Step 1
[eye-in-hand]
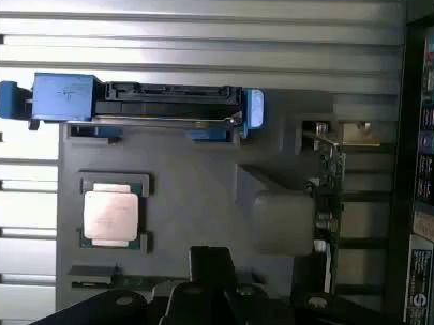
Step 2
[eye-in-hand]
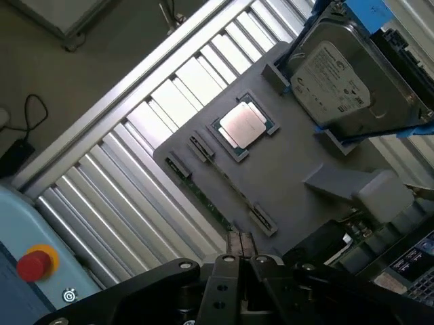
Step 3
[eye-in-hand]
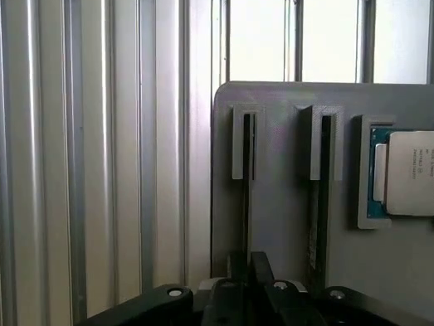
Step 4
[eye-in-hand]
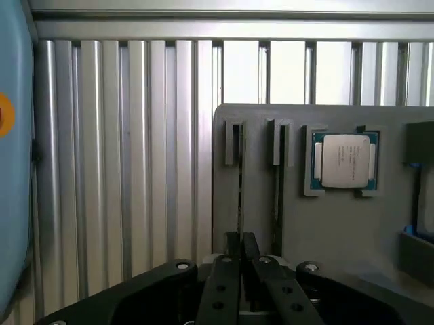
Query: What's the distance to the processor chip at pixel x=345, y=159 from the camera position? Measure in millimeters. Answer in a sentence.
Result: The camera depth at the processor chip at pixel x=345, y=159 is 210 millimetres.
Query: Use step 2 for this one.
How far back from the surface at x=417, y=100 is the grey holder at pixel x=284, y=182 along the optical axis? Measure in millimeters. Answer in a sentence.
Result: The grey holder at pixel x=284, y=182 is farther from the camera than the surface at x=417, y=100 by 150 millimetres.
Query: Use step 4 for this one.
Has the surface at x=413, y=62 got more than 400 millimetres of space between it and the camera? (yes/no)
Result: No.
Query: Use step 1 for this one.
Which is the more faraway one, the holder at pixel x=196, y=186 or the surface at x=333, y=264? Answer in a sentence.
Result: Between the holder at pixel x=196, y=186 and the surface at x=333, y=264, the one lying at greater depth is the holder at pixel x=196, y=186.
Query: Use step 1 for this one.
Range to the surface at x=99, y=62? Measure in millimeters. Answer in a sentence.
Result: Seen from the camera, the surface at x=99, y=62 lies at a depth of 332 millimetres.
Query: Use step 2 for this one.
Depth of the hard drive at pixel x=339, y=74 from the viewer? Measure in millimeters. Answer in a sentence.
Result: The z-distance from the camera to the hard drive at pixel x=339, y=74 is 206 millimetres.
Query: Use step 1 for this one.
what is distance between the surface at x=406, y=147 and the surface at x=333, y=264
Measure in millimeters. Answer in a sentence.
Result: The 3D distance between the surface at x=406, y=147 and the surface at x=333, y=264 comes to 123 millimetres.
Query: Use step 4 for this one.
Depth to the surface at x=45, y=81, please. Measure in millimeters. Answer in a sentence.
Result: The surface at x=45, y=81 has a depth from the camera of 226 millimetres.
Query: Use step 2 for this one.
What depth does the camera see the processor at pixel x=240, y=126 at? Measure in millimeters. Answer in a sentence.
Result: The photo places the processor at pixel x=240, y=126 at a depth of 299 millimetres.
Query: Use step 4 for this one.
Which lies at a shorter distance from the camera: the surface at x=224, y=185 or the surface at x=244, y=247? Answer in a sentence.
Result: Checking the surface at x=224, y=185 against the surface at x=244, y=247, the one with less depth is the surface at x=244, y=247.
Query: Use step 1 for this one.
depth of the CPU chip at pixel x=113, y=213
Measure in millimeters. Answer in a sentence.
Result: The CPU chip at pixel x=113, y=213 has a depth from the camera of 321 millimetres.
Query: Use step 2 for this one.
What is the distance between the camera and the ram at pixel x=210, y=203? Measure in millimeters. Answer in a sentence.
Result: The photo places the ram at pixel x=210, y=203 at a depth of 312 millimetres.
